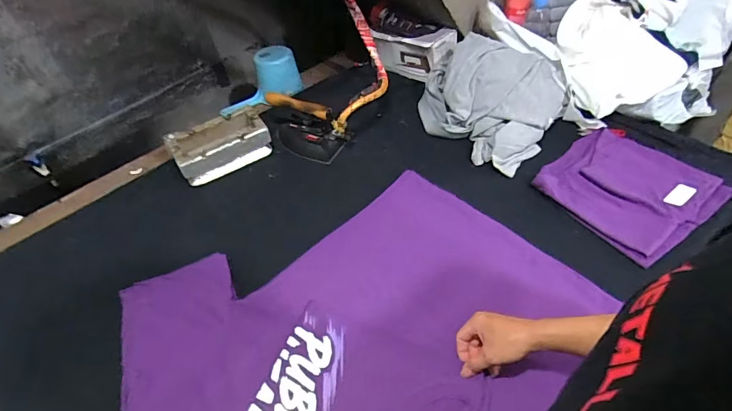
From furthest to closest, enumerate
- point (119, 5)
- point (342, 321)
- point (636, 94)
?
point (119, 5) > point (636, 94) > point (342, 321)

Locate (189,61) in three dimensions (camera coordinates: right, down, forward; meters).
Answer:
(-0.574, -0.475, 1.387)

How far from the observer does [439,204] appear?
0.877 meters

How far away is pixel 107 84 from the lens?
1229 mm

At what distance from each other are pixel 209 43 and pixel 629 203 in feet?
4.303

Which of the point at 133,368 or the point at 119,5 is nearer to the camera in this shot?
the point at 133,368

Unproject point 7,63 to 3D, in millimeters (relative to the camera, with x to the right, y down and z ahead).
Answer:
(-860, -342, 1036)

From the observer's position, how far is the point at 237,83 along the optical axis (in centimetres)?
155.4

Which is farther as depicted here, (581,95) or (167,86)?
(167,86)

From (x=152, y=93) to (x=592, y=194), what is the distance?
50.34 inches

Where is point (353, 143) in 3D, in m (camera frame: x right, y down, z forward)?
(-0.029, -0.156, 1.048)

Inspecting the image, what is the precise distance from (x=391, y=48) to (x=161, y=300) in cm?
84.3

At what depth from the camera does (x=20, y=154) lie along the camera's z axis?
3.644 ft

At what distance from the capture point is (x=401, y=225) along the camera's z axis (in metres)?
0.850

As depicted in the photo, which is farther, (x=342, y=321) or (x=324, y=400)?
(x=342, y=321)

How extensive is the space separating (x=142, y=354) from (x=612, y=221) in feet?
2.860

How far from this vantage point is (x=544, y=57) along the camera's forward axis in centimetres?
101.3

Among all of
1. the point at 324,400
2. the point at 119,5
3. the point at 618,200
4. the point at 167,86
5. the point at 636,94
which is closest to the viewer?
the point at 324,400

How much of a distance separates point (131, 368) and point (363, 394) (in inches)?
14.78

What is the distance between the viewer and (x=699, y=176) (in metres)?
0.806

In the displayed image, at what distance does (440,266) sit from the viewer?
2.583ft

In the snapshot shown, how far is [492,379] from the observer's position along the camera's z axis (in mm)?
628

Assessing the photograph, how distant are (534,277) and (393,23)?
80.6 cm
